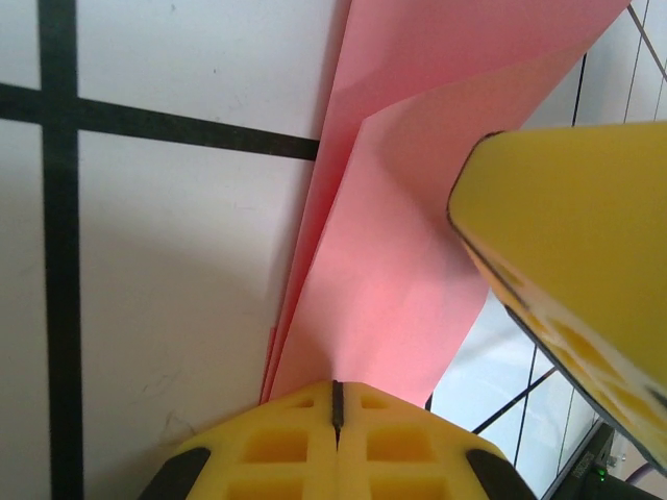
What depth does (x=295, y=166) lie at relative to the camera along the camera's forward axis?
78mm

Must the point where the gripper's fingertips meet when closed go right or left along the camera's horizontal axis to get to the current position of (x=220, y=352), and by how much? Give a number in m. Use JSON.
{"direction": "left", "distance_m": 0.021}

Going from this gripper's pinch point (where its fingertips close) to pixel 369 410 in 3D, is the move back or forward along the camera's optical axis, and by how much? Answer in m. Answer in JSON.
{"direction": "back", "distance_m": 0.018}

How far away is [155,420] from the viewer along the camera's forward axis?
0.219 ft

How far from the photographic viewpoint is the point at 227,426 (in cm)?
7.1

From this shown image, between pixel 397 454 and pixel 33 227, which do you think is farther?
pixel 397 454

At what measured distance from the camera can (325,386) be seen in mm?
86

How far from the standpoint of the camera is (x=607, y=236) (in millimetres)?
49

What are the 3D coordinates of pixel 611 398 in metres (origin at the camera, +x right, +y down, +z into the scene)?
(0.049, 0.026, 0.072)

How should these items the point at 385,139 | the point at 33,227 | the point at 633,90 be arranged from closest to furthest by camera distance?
the point at 33,227, the point at 385,139, the point at 633,90

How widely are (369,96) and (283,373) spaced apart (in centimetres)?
6.0

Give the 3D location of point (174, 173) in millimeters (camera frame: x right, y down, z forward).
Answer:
(-24, -12, 62)

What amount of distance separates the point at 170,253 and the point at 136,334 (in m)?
0.013

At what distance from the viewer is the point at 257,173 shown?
0.072m

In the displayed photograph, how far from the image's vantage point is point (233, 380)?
0.077 m

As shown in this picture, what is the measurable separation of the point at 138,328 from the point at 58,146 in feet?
0.091

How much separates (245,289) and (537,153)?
0.052 metres

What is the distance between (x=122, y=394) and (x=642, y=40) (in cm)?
32.7

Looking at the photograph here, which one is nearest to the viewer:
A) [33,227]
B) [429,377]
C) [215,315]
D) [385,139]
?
[33,227]

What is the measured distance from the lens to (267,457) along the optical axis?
73mm

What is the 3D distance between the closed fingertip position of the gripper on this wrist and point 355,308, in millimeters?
22

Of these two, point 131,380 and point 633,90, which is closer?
point 131,380

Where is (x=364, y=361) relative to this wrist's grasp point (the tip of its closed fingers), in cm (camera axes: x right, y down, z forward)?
(0.7, -0.7, 0.8)

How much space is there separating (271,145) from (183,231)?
0.022 meters

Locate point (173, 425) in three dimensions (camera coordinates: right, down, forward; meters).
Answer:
(-0.027, 0.029, 0.069)

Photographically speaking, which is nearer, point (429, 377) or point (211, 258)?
point (211, 258)

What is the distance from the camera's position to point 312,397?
82 mm
